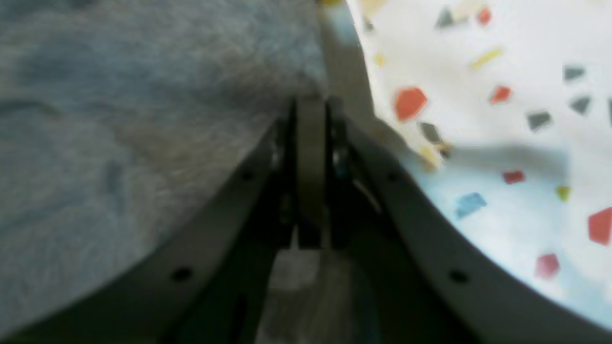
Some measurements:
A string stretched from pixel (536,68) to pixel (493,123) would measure 2.3 centimetres.
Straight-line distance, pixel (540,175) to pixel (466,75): 4.5 centimetres.
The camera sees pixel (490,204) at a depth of 12.9 centimetres.
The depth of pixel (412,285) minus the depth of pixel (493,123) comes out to -5.9 centimetres.
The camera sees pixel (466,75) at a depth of 12.1 centimetres.
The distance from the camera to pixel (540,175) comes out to 12.2 centimetres.
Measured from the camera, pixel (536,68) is 11.4 centimetres away.
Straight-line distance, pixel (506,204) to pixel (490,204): 0.6 centimetres.
